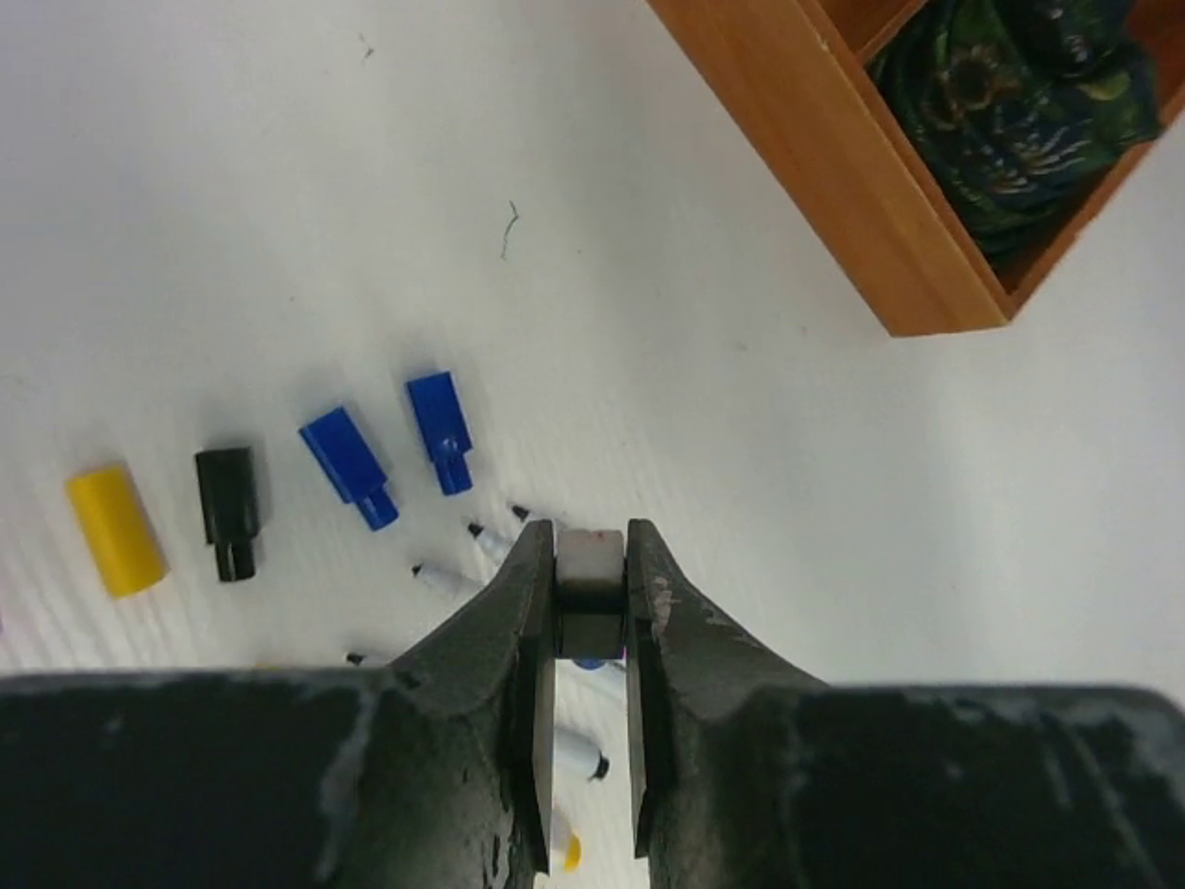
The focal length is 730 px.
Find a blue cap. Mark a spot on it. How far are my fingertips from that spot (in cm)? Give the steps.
Where the fingertips would meet: at (592, 536), depth ≈ 14.9 cm
Blue cap: at (352, 467), depth ≈ 18.7 cm
Forward = object depth - fingertip depth = 18.7 - 14.9 = 3.8 cm
Right of the fingertips ≈ -6.3 cm
Down from the fingertips ≈ -1.3 cm
Total distance = √(forward² + right² + down²) = √(3.8² + (-6.3)² + (-1.3)²) = 7.5 cm
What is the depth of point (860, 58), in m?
0.193
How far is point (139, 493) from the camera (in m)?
0.178
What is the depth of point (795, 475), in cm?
24.9
